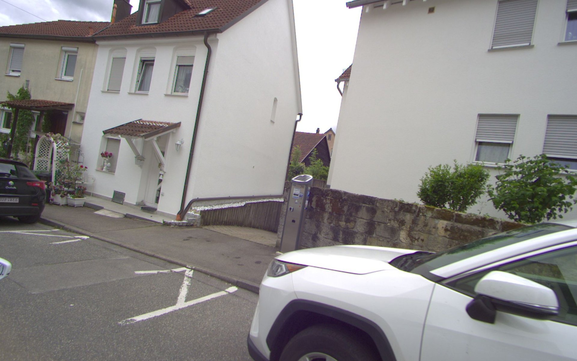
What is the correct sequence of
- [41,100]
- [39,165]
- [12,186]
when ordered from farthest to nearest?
[41,100] → [39,165] → [12,186]

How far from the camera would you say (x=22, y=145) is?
12.4 metres

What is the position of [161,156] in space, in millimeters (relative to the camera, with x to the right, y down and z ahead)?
(-4113, -995, 9503)

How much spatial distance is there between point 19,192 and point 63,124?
7991 millimetres

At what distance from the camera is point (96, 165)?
36.9 feet

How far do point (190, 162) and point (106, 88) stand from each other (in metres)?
5.48

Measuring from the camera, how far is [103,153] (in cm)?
1129

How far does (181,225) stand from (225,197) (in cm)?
276

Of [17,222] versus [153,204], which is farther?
[153,204]

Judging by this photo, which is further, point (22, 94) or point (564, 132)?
point (22, 94)

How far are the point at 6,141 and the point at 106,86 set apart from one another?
5.47 metres

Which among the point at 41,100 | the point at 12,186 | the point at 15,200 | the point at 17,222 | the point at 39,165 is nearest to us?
the point at 12,186

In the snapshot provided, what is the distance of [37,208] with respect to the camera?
21.7 ft

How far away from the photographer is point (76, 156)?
1161 cm

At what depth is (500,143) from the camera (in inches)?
276

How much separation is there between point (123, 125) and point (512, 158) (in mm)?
11102

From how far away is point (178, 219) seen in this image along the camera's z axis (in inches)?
364

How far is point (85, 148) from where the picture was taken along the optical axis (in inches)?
455

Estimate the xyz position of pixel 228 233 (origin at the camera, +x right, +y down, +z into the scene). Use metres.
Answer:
(-1.78, 1.24, 8.58)

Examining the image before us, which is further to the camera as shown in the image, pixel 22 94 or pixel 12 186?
pixel 22 94

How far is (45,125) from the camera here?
12502 mm

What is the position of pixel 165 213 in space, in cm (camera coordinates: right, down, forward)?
(-405, 79, 964)

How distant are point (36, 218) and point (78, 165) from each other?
5.25m
